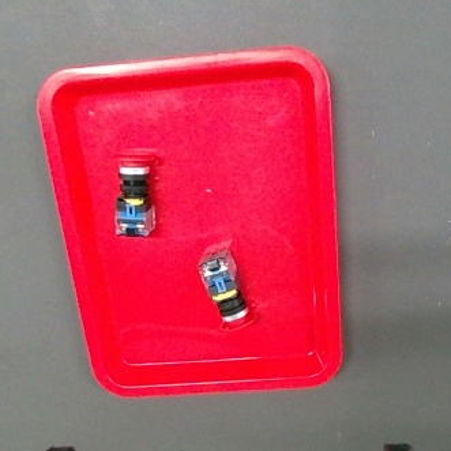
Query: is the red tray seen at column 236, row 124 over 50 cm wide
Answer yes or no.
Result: no
